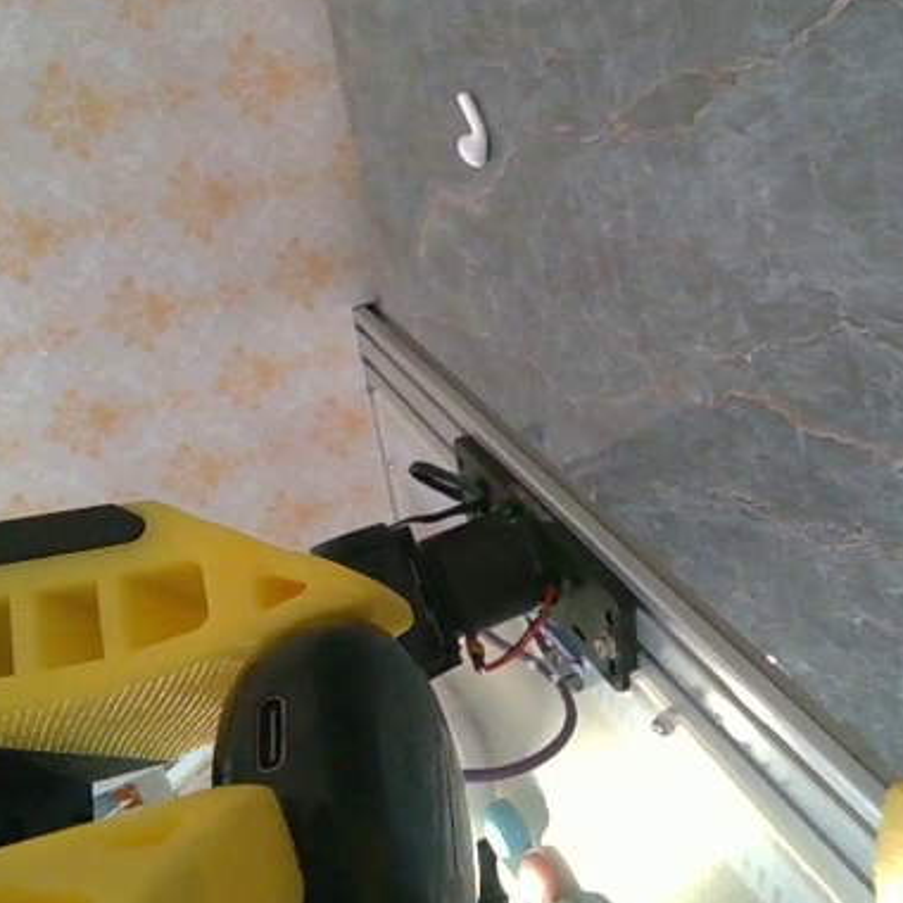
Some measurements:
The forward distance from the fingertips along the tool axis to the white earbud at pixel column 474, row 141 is 15.2 in.
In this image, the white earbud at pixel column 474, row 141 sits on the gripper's left.
